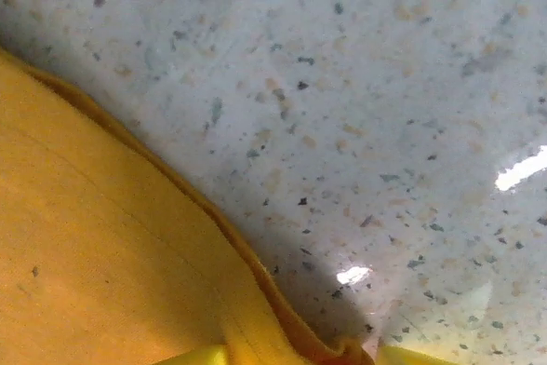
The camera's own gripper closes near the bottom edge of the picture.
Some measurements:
Prompt: How far are the gripper fingertips from the orange-yellow cloth t-shirt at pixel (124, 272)?
Response: 4.9 cm.

